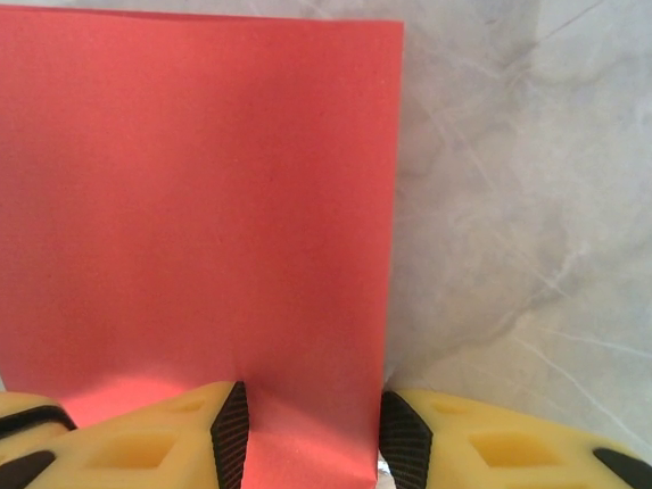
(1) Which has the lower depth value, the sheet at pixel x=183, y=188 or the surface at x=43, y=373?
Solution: The sheet at pixel x=183, y=188.
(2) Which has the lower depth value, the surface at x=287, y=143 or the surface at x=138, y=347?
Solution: The surface at x=287, y=143.
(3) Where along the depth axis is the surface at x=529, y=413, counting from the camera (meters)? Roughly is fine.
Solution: 0.08 meters.
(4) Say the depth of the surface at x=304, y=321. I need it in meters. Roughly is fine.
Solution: 0.08 meters.
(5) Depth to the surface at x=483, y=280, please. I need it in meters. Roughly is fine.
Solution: 0.08 meters.
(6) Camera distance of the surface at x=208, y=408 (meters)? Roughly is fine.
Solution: 0.08 meters.
